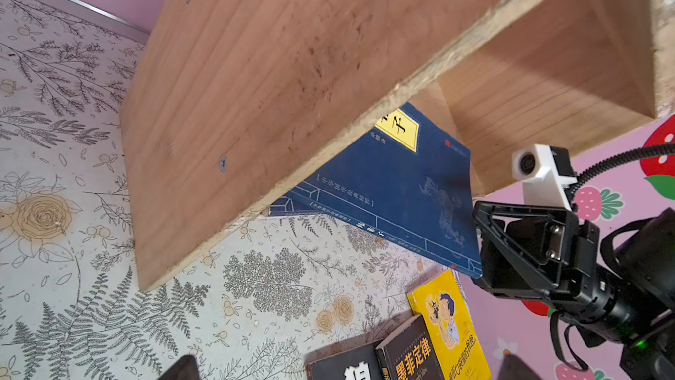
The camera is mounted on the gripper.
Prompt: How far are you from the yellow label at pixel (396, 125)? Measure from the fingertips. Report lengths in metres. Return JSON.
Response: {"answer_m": 0.229}

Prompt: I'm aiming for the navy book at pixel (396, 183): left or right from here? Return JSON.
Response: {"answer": "right"}

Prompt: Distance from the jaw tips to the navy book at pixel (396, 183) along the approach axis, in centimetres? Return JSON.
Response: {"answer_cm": 17.9}

